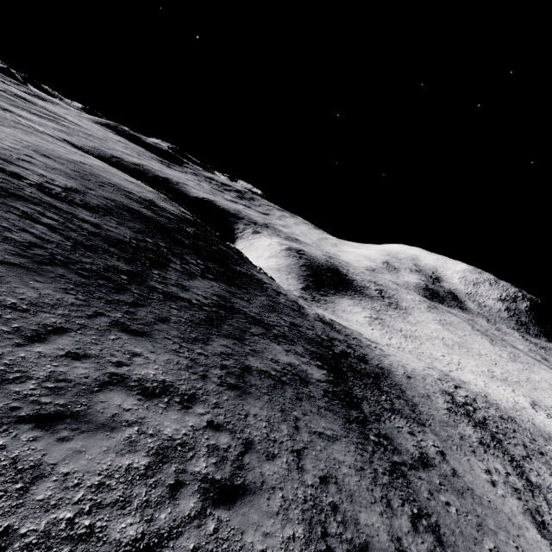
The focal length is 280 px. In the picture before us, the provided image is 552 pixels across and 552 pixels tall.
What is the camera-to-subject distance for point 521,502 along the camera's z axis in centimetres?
1781

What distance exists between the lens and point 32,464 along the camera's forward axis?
4.68 m

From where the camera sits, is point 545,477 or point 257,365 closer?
point 257,365

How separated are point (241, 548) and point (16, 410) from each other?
5.15 m

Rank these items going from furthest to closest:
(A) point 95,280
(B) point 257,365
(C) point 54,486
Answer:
1. (B) point 257,365
2. (A) point 95,280
3. (C) point 54,486

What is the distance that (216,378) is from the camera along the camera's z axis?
10.2 m

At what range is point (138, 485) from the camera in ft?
17.6

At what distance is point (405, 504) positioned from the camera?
1067 cm

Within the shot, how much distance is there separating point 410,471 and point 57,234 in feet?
65.0

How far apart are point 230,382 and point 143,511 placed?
18.3ft

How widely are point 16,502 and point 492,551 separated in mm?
16740

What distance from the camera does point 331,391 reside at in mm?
16359

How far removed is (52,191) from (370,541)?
2102 cm

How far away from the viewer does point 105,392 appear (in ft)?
22.2

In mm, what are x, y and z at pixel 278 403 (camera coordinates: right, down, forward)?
(89, 5276, 11445)

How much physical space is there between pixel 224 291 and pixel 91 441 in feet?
45.2

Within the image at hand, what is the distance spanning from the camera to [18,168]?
1553 centimetres

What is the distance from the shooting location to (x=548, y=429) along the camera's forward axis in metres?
38.7

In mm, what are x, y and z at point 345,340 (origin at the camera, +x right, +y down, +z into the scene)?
(7456, 6901, 29641)

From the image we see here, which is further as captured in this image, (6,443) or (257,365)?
(257,365)

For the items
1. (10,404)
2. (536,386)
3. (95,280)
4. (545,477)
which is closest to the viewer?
(10,404)

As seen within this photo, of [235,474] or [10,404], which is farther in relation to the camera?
[235,474]

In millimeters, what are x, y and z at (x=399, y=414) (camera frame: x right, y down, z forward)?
(9074, 10149, 20234)
